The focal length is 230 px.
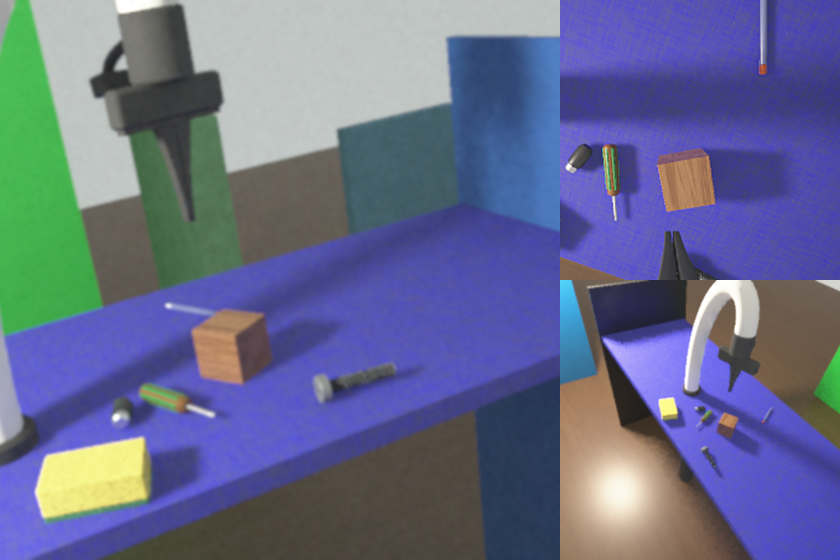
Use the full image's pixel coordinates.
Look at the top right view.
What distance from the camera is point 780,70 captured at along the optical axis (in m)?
0.352

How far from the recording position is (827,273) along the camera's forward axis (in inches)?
15.86

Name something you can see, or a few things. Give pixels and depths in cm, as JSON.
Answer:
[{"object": "block", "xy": [686, 179], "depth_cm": 28.2}, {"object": "screwdriver", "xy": [612, 172], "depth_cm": 30.7}, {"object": "pen", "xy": [764, 26], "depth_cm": 33.3}, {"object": "plug", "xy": [578, 158], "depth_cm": 29.3}]

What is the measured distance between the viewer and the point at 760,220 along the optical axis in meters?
0.373

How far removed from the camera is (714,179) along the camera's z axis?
1.160 ft
